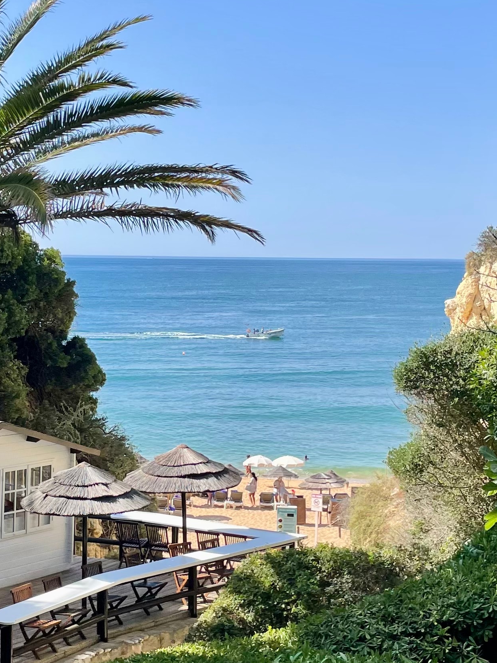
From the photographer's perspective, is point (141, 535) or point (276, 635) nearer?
point (276, 635)

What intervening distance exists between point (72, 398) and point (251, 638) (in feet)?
52.8

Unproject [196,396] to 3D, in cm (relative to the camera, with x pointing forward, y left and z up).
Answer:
(7598, 444, -546)

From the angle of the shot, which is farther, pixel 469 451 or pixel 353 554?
pixel 469 451

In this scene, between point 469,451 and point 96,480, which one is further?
point 469,451

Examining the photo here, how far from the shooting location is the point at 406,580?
10644 mm

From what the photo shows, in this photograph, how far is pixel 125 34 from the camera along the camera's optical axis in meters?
10.5

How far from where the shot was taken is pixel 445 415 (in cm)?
1731

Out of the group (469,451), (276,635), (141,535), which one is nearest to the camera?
(276,635)

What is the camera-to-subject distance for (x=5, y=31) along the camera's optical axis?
10283 mm

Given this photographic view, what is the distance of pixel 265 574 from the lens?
444 inches

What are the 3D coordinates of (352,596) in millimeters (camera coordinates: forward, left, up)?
(11260, -1242, -3232)

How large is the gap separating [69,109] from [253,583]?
5.95 m

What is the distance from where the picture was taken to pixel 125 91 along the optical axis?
32.4 feet

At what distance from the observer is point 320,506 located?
36095 mm

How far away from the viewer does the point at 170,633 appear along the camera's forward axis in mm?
13498

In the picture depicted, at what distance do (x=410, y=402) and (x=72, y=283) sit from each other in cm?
971

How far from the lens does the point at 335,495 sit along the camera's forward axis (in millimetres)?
38162

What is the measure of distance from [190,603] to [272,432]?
5144cm

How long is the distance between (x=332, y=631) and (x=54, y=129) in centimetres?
577

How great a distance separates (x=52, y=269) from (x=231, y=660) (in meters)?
17.9

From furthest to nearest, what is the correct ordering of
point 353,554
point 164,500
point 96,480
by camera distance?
point 164,500 > point 96,480 > point 353,554

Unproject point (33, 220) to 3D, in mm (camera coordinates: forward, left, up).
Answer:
(9412, 2230, 1143)
